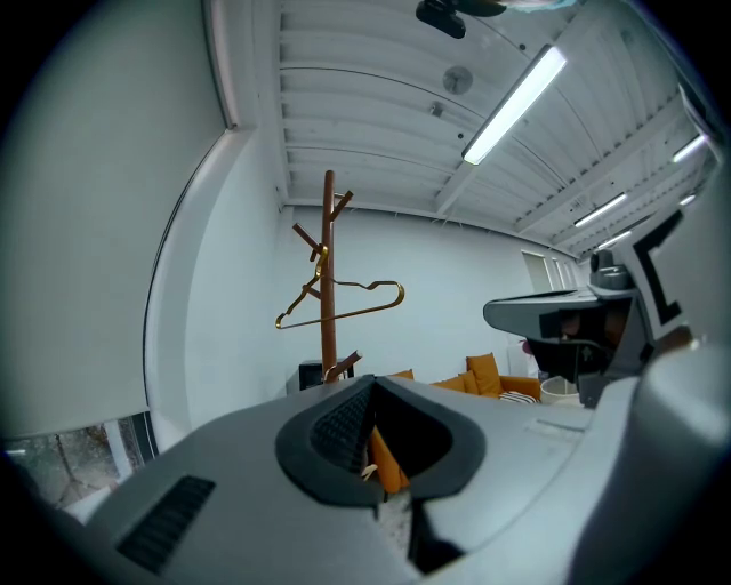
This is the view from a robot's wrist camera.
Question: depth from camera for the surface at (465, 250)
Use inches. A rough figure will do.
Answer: 89

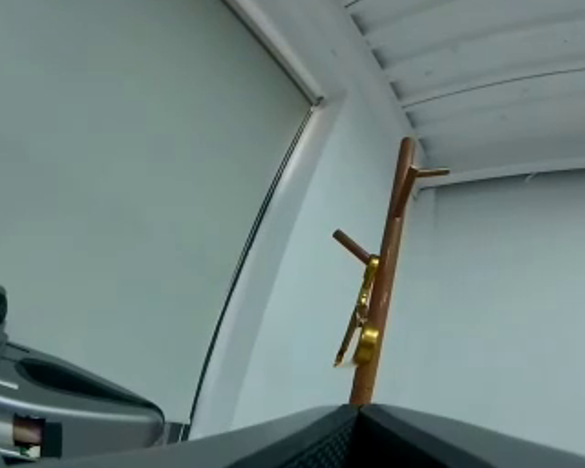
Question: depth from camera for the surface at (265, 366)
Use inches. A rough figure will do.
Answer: 35

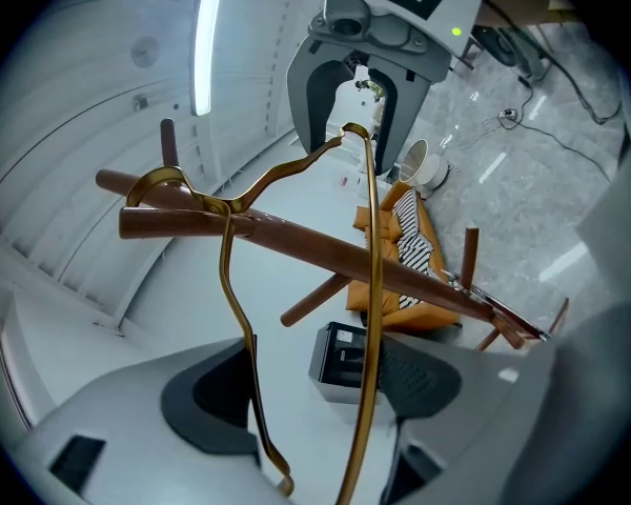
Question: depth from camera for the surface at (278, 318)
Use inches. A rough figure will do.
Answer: 50

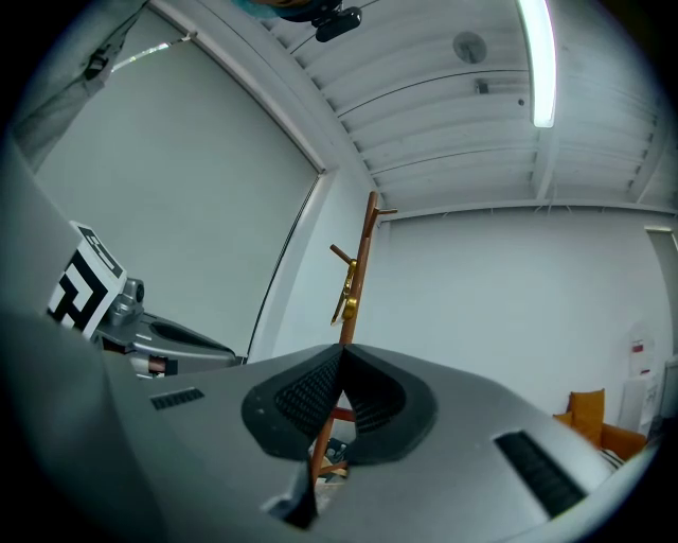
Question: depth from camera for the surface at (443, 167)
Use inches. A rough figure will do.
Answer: 54

